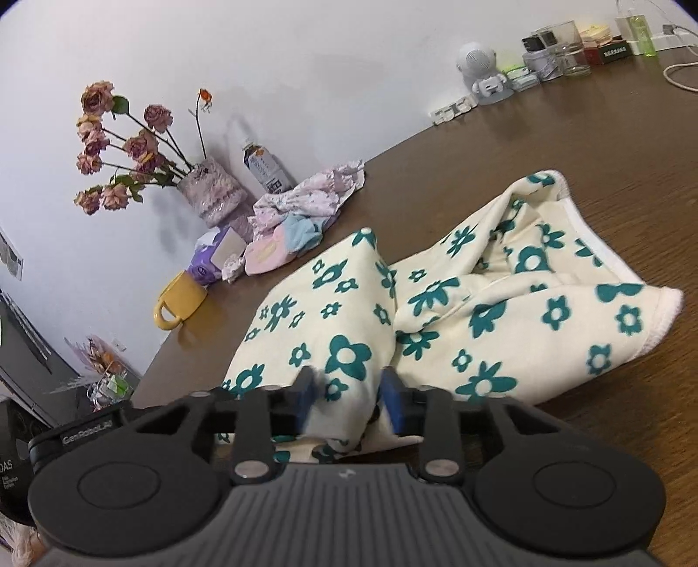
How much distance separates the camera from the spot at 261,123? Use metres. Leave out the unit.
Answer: 0.694
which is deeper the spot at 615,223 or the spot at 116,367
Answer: spot at 116,367
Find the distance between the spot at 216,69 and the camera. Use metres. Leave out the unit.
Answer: 0.607
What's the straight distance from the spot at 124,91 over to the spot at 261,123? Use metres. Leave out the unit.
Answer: 0.475
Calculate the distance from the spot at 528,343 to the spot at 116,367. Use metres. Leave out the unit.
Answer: 2.018
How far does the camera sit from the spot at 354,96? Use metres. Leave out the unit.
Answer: 0.629
